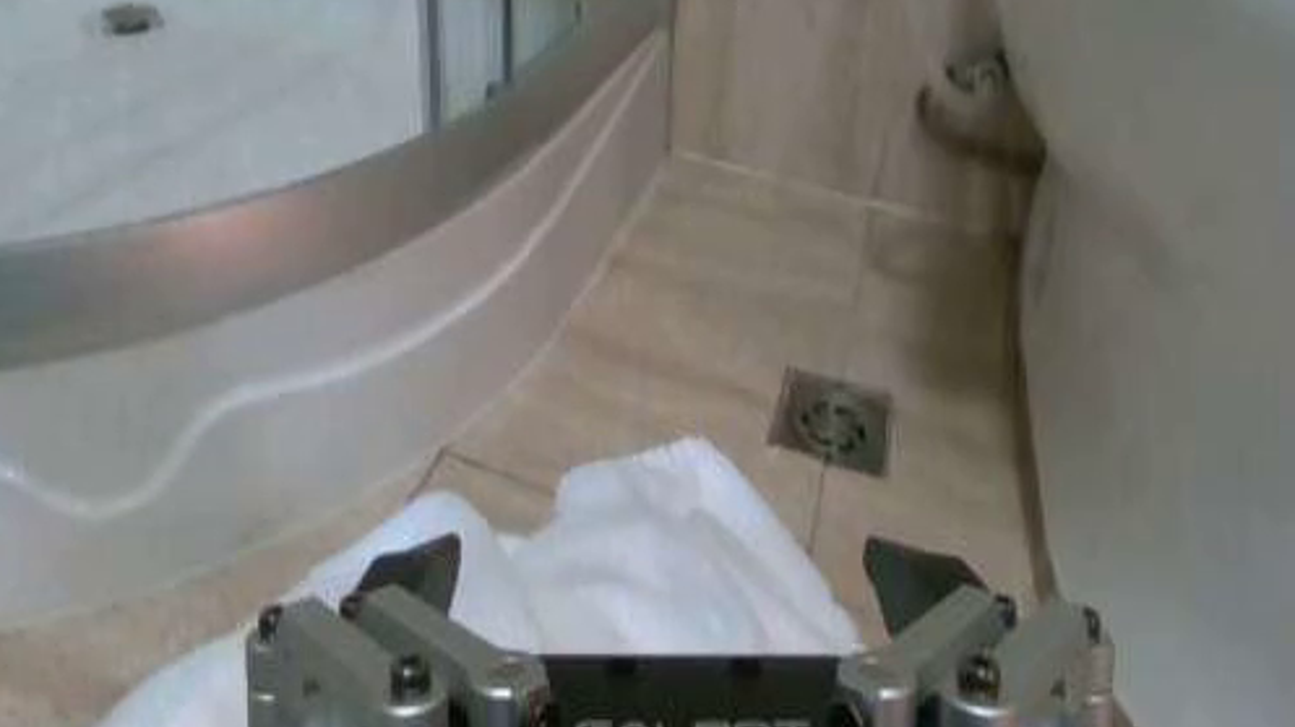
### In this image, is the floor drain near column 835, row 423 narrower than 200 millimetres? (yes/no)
Yes

